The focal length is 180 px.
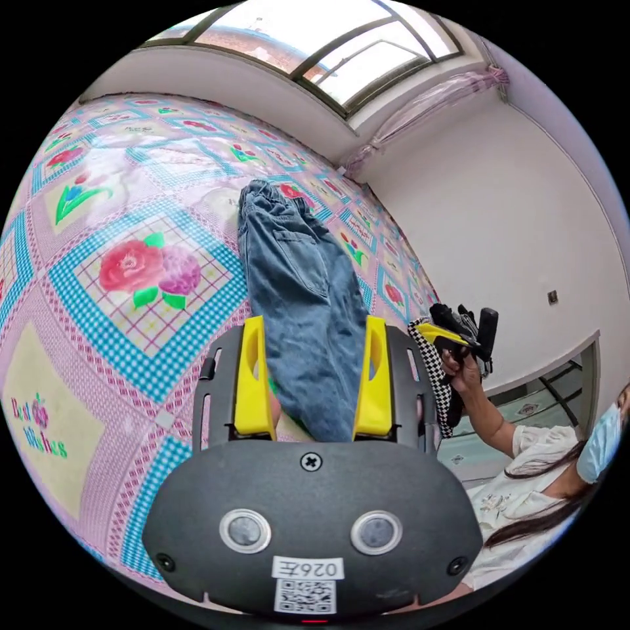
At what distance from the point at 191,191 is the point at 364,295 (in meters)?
0.53

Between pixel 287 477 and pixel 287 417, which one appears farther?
pixel 287 417

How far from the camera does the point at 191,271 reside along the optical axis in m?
0.23

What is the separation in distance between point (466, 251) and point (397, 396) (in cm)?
166.2

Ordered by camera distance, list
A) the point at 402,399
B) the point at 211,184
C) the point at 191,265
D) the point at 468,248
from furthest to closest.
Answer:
1. the point at 468,248
2. the point at 211,184
3. the point at 191,265
4. the point at 402,399

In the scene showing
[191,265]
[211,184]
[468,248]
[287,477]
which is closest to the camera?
[287,477]

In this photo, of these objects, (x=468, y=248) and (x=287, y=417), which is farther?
(x=468, y=248)

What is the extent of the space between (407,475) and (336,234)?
687 mm

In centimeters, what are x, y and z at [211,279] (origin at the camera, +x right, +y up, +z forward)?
(-16.1, 6.2, 25.0)

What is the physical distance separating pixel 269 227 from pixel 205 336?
8.65 inches

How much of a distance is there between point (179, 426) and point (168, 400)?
0.103 ft

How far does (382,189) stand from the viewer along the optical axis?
58.01 inches

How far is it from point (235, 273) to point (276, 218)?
5.74 inches

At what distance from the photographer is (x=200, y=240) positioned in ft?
0.85

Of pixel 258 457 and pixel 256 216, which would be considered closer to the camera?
pixel 258 457

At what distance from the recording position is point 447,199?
1.11 meters

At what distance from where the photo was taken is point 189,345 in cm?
19.5

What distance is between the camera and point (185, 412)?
160 millimetres

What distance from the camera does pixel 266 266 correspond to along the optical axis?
0.28 m

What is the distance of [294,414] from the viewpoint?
24.6cm

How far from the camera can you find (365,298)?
55.5cm

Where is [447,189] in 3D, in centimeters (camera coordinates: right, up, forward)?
(109.2, 110.6, 108.1)

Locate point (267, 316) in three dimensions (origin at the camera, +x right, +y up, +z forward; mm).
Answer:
(-78, 6, 278)
